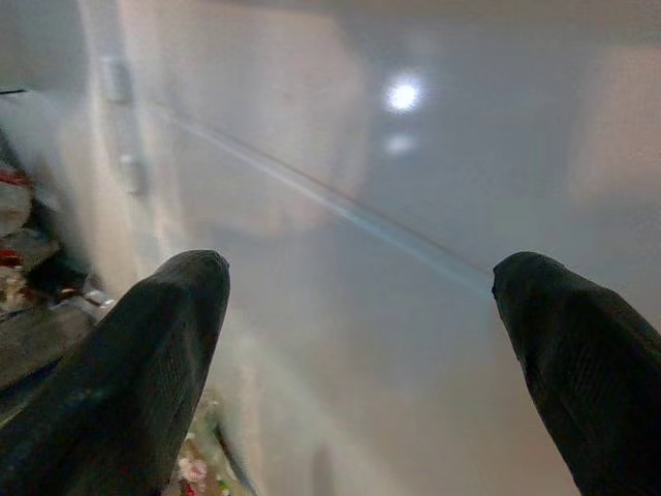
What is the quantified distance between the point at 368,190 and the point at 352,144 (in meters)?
0.024

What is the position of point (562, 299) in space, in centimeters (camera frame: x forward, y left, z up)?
(7.6, -4.2, -1.0)

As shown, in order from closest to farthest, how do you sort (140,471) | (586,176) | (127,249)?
(140,471) < (586,176) < (127,249)

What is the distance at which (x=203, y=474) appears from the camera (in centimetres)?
41.2

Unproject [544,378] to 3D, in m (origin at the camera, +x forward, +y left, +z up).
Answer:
(0.081, -0.042, -0.026)

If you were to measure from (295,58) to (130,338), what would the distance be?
184mm

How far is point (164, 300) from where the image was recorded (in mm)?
69

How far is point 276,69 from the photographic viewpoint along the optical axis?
224mm

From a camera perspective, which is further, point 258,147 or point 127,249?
point 127,249

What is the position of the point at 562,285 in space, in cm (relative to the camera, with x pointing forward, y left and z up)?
(7.9, -4.4, -0.8)

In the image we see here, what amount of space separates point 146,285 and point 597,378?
7.6 centimetres

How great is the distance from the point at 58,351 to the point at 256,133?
538mm

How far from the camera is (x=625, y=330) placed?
2.57 inches

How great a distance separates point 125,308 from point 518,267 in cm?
8.2

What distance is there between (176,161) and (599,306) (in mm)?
329

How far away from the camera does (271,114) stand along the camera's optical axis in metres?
0.242

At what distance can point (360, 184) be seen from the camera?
213 mm

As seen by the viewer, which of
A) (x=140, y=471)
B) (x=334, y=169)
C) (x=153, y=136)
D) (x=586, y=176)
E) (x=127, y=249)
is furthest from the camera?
(x=127, y=249)

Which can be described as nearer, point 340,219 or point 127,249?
point 340,219

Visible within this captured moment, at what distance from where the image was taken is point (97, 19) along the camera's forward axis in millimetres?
341

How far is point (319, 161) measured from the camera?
229mm

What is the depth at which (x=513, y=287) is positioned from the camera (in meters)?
0.094

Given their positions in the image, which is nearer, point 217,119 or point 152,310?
point 152,310
